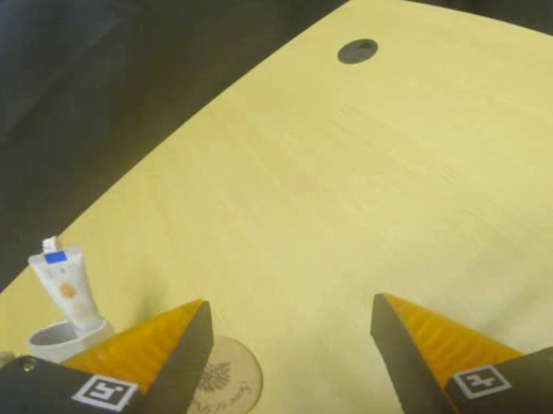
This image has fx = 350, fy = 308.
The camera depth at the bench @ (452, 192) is 244 millimeters.
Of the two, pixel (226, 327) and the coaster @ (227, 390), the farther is pixel (226, 327).
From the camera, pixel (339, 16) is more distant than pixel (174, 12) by 83 millimeters.
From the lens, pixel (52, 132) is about 445 millimeters away.
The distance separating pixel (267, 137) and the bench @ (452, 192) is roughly 223 millimeters.
